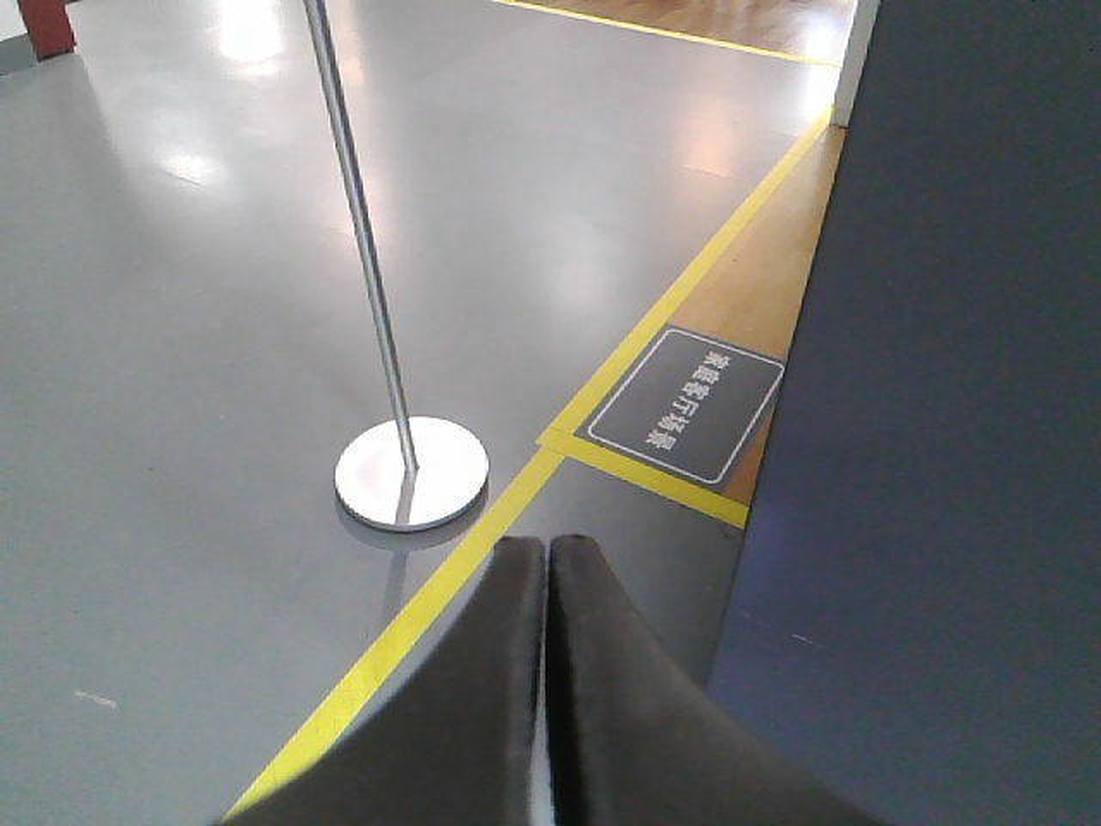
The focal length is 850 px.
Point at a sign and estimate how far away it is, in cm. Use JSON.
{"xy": [685, 405], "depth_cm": 175.3}
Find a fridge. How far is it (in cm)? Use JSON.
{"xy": [947, 396], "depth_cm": 49.4}
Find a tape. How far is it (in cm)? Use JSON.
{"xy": [448, 585], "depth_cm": 140.7}
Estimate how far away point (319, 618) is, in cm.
136.0
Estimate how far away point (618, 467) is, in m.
1.616
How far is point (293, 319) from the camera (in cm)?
199.9
